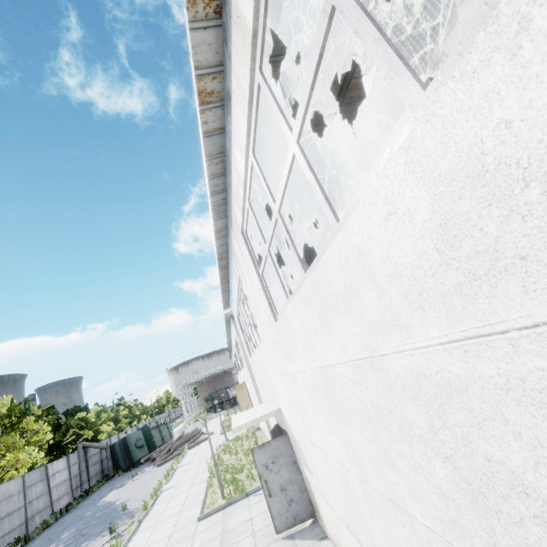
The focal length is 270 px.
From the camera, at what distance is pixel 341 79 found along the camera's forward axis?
481cm

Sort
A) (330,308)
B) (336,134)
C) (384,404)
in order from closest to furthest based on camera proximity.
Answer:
(384,404), (330,308), (336,134)

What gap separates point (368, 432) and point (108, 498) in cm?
2603

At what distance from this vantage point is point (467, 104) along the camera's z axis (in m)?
1.02

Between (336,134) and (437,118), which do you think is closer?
(437,118)

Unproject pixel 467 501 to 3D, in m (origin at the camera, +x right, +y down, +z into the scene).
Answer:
(1.17, 1.37, 1.64)

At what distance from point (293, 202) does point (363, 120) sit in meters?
2.69

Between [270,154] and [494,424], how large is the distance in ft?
18.1

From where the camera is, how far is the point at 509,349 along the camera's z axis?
1.14 metres

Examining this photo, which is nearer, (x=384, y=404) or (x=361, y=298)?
(x=361, y=298)

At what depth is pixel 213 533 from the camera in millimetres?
9070

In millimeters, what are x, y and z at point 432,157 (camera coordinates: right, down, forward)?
(707, -514, 1213)

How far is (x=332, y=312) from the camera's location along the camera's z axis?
2676 millimetres

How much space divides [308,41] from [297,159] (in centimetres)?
253

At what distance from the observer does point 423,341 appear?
1.61 metres

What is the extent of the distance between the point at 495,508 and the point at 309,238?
1030 cm

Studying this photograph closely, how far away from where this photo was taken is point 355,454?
128 inches

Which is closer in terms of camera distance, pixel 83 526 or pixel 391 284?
pixel 391 284

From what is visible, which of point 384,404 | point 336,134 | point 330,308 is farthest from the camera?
point 336,134

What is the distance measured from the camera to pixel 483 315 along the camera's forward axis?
1205mm

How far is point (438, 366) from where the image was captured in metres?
1.55

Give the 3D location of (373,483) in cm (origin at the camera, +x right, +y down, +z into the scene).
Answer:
(108, 229, 298)

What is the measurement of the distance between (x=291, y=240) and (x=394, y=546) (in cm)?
353
